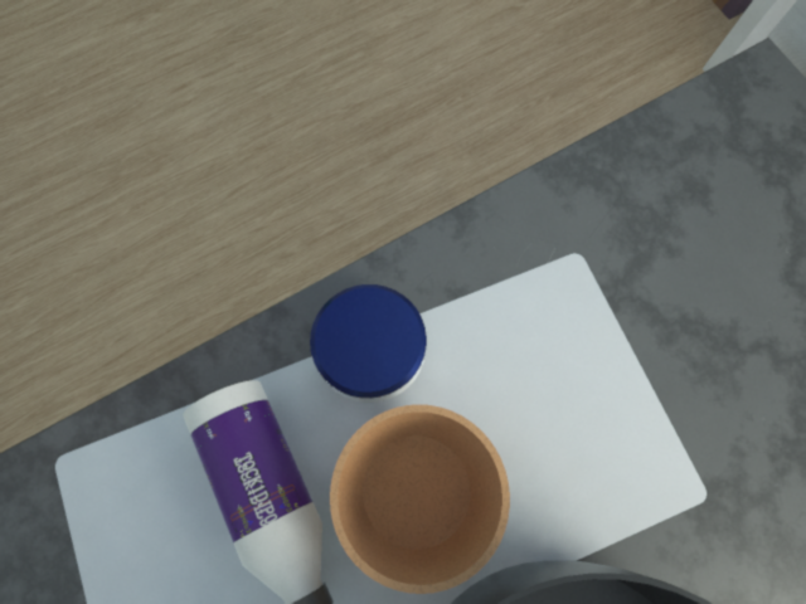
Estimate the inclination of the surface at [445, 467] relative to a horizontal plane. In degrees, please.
0
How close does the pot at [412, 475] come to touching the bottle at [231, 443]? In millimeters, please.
17
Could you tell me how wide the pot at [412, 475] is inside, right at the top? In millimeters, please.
98
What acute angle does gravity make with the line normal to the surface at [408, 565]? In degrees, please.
82
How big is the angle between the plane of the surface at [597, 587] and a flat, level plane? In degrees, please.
0
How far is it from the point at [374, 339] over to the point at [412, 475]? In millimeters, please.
103
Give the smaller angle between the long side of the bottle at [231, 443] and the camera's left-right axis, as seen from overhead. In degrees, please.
63
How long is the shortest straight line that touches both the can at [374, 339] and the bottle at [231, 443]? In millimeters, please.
40
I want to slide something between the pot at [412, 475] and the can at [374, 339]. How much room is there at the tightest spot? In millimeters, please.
19
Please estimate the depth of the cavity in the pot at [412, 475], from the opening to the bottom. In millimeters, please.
79
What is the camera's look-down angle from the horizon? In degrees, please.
74
